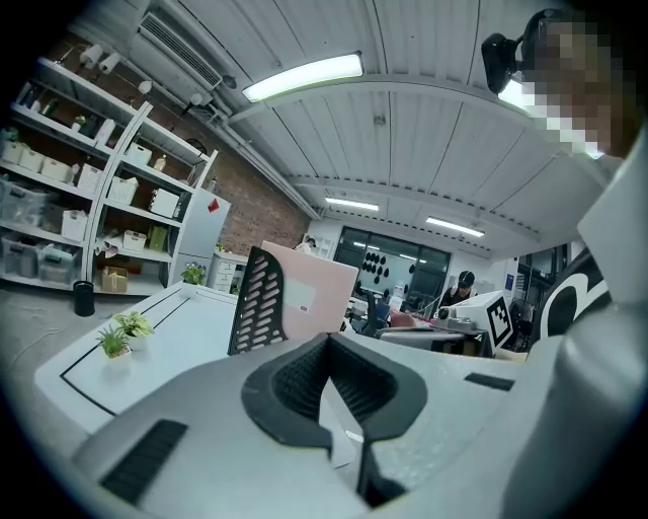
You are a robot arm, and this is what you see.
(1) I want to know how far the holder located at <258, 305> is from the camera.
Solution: 0.344 m
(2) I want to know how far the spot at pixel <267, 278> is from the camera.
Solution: 0.345 m
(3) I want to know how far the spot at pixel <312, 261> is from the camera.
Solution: 0.326 m
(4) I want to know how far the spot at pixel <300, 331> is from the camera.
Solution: 0.322 m
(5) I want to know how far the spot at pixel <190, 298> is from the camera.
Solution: 0.544 m
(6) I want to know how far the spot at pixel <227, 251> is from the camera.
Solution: 2.858 m
